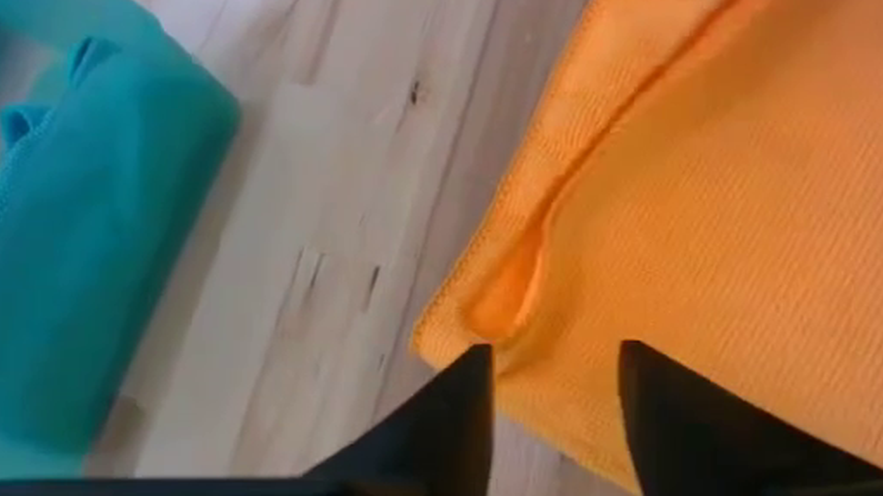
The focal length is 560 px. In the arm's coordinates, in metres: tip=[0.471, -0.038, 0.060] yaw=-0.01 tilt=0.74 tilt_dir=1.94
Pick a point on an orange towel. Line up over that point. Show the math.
Orange towel: pixel (769, 211)
Where the gripper would land: (599, 396)
Offset right in the picture ≈ 0.052 m
Offset up in the picture ≈ 0.050 m
Picture right, in the arm's axes = (cos(yaw), sin(yaw)) = (cos(-0.01), sin(-0.01)) = (1.000, -0.010)
Picture up, in the arm's axes = (-sin(yaw), cos(yaw)) = (0.010, 1.000)
Move = offset right * picture right + offset up * picture up = 0.052 * (1.000, -0.010) + 0.050 * (0.010, 1.000) = (0.052, 0.049) m
New position = tip + move = (0.471, -0.038) + (0.052, 0.049) = (0.523, 0.011) m
Length of the move = sqrt(0.052^2 + 0.049^2) = 0.071 m
Lined up before the move (within 0.02 m)? 0.071 >= 0.02, so no
